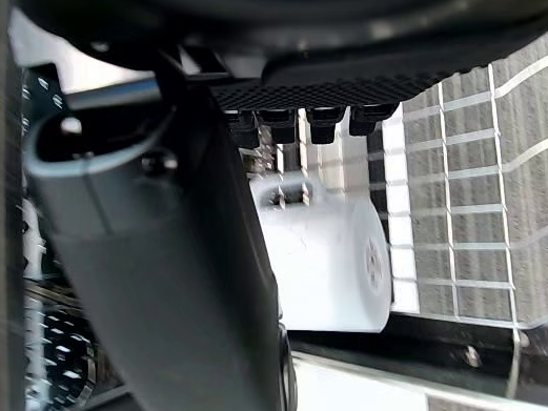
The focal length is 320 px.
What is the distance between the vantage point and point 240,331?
0.211ft

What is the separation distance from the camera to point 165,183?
48 mm

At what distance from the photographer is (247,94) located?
0.070 metres

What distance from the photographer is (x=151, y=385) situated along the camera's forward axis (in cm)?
6.6

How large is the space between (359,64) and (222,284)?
45 mm

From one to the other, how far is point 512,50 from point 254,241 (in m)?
0.057

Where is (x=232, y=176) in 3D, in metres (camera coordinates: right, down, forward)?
(-0.008, -0.006, 0.062)

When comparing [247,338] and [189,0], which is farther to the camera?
[247,338]

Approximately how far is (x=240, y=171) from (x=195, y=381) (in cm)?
4.3

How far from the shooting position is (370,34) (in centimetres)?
4.5

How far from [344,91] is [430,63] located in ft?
0.083

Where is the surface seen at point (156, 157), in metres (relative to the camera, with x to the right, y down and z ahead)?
(-0.017, -0.007, 0.047)

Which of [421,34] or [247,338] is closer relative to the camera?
[421,34]

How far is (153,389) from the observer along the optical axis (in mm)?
66

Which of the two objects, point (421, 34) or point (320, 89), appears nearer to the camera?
point (421, 34)

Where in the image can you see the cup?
(326, 258)

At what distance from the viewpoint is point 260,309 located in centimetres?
7.0

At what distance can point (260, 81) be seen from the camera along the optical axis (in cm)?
5.9
